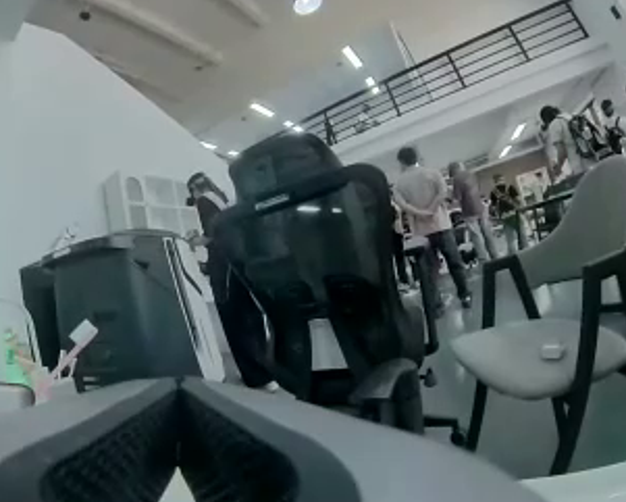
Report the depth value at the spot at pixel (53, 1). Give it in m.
The depth is 2.859 metres.
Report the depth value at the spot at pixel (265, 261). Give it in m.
The depth is 0.905 metres.
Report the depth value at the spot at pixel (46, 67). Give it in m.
The depth is 1.889 metres.
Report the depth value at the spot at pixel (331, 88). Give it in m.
The depth is 6.166 metres.
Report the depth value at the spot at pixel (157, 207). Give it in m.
The depth is 2.552 metres.
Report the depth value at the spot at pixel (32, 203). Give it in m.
The depth is 1.611 metres.
